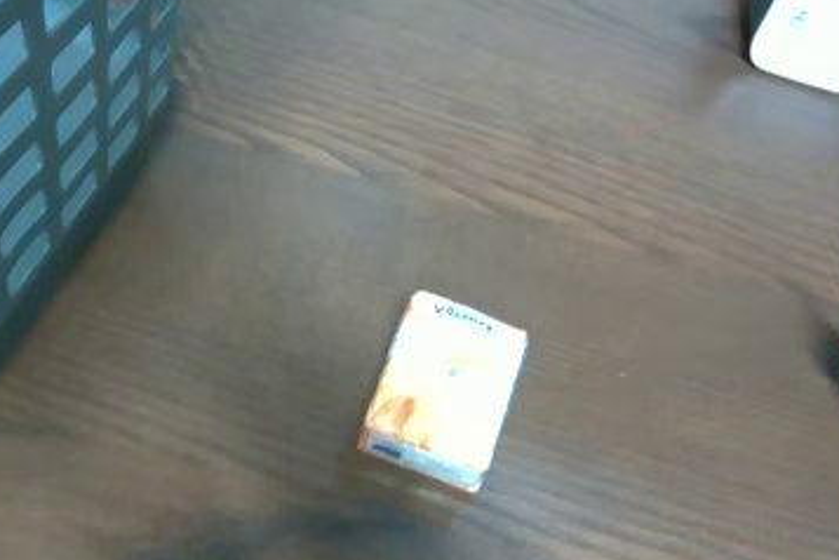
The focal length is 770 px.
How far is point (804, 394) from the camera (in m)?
0.376
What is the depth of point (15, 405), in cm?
29.6
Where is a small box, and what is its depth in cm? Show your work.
Pixel: (435, 415)
Opposite edges: (416, 472), (472, 310)
Span in pixels = √((472 - 416)² + (472 - 310)²) = 171 px
True span ≈ 7.4 cm
Distance from the camera = focal length · true span / span in pixels = 770 · 7.4 / 171 = 33.3 cm
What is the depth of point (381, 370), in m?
0.337
